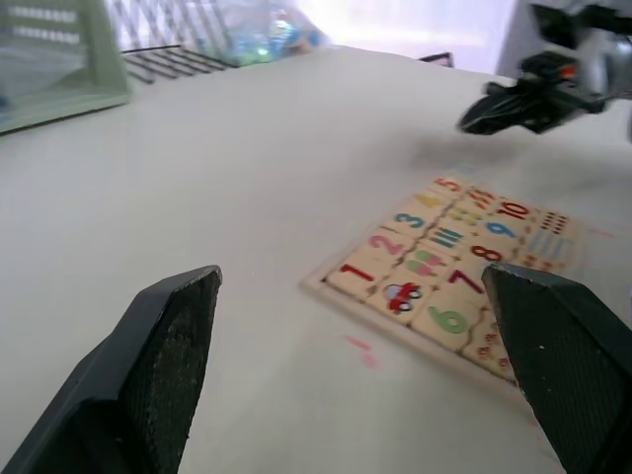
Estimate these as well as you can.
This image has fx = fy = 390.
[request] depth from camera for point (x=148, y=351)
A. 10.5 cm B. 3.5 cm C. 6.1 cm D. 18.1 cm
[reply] C.
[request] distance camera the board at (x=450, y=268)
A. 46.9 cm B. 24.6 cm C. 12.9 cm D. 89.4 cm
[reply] B.
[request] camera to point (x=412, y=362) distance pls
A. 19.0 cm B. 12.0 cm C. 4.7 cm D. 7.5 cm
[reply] A.
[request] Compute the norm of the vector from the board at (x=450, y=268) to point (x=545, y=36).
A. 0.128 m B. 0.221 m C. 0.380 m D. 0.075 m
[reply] B.
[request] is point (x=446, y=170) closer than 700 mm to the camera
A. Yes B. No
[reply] A.
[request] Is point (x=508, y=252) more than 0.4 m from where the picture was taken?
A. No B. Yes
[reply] A.
